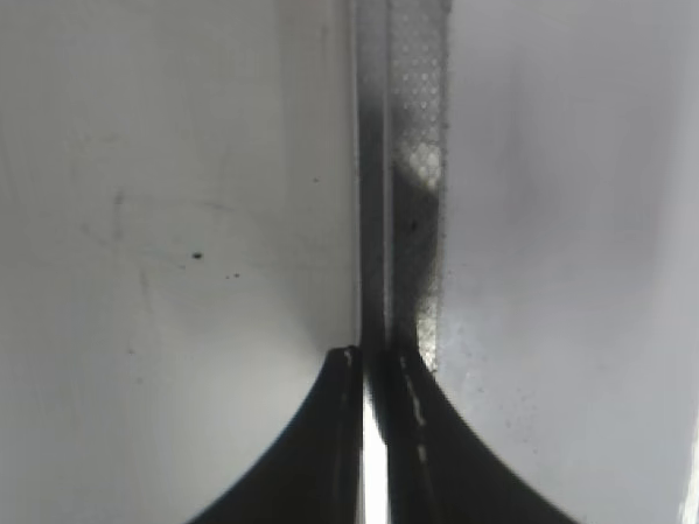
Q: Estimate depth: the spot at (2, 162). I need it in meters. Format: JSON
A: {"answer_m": 0.109}
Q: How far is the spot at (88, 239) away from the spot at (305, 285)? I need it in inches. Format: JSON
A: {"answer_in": 1.7}
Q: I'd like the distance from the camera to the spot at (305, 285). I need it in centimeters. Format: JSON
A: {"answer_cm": 11.5}
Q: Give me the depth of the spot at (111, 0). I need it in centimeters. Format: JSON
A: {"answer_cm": 9.9}
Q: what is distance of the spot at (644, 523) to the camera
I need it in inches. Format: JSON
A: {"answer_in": 5.6}
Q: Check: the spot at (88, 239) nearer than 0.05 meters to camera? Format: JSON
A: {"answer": false}
